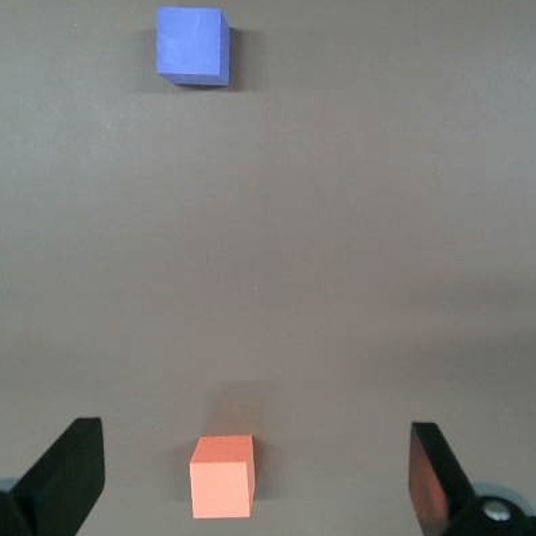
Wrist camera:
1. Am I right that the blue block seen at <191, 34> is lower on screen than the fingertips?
Nope
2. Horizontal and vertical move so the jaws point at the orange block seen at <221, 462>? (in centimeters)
6.3 left, 21.3 down
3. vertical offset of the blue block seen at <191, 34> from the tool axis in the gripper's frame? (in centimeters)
21.2 up
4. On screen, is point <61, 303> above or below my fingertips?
Above
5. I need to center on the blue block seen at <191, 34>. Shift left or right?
left
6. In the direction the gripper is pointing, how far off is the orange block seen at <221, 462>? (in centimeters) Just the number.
35.6
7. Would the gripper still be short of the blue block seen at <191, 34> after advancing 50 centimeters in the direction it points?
Nope
